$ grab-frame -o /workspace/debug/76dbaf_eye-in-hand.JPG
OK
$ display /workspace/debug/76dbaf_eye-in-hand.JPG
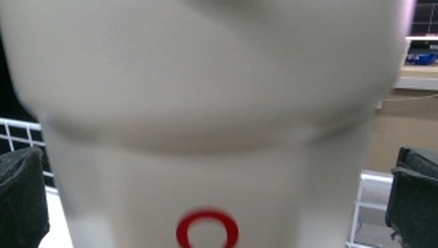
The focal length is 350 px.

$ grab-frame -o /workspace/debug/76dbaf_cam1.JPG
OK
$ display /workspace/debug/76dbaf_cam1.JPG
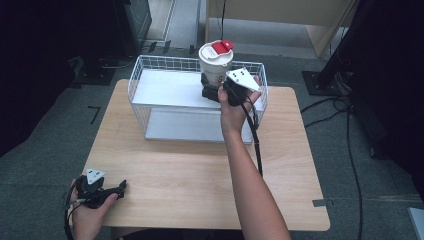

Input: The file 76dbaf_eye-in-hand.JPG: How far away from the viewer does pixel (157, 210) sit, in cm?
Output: 6.4
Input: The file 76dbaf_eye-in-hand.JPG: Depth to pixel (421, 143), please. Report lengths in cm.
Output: 137.1
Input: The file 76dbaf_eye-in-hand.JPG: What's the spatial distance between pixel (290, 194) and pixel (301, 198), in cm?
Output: 0.3
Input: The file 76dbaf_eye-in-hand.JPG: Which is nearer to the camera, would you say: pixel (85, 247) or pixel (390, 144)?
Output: pixel (85, 247)
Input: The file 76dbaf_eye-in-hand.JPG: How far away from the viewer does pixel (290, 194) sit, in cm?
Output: 6.6
